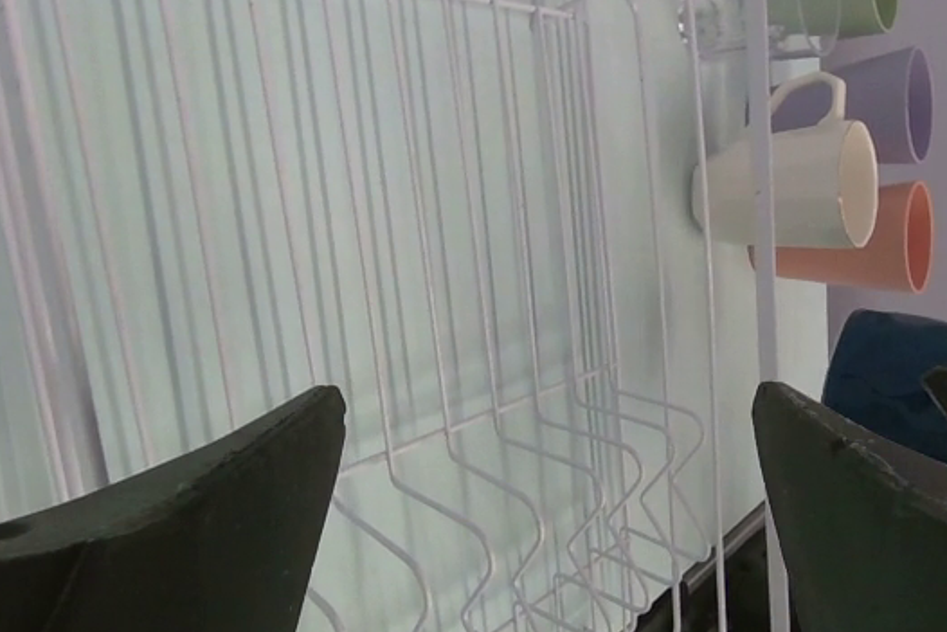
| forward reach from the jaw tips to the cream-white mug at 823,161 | 27.0 cm |
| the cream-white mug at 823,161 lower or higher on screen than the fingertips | Higher |
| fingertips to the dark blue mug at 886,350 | 29.7 cm |
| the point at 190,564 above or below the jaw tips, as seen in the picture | Below |
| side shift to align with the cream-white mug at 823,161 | Right: 17.0 cm |
